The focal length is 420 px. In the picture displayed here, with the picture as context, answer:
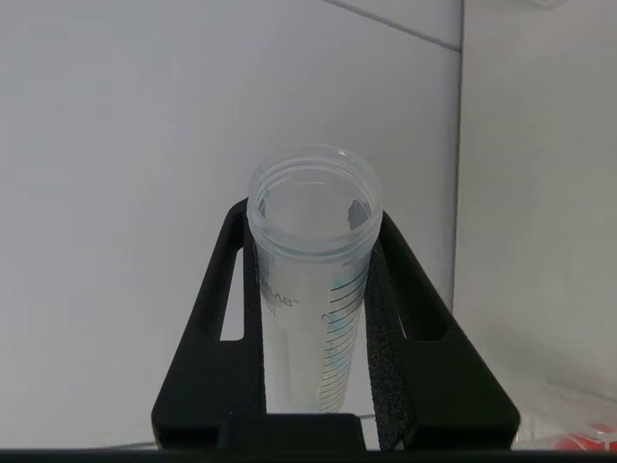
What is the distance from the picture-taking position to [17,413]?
26.5 centimetres

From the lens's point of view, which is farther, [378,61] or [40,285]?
[378,61]

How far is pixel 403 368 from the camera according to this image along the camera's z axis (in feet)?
0.243

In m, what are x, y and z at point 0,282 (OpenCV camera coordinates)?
(-0.206, 0.034, 0.258)

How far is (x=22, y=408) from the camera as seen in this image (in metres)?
0.267

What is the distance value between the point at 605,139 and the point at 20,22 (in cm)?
44.3

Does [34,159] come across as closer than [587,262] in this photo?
Yes

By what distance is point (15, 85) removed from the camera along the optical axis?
260mm

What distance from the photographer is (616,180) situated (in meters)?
0.343

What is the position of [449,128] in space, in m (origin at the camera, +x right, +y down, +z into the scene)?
(0.156, -0.115, 0.475)

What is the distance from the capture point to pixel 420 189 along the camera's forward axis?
1.487 feet

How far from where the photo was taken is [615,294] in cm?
33.9

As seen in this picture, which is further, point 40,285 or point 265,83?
point 265,83

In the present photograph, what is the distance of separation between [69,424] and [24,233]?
139 mm

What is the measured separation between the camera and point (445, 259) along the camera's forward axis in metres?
0.472

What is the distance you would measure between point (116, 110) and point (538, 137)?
0.365 m

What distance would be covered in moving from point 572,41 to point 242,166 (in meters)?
0.294
